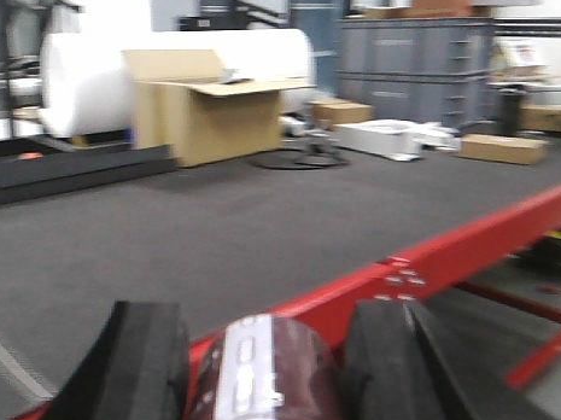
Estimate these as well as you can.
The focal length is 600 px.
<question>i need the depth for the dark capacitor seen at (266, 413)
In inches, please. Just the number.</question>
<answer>4</answer>
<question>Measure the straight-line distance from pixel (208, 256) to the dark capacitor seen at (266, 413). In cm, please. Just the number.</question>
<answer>97</answer>
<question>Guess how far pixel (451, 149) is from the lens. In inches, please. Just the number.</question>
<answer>75</answer>
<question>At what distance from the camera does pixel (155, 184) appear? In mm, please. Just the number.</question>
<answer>1482</answer>
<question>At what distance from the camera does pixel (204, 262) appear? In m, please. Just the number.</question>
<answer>1.02</answer>
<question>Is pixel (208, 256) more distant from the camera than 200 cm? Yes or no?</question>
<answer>no</answer>
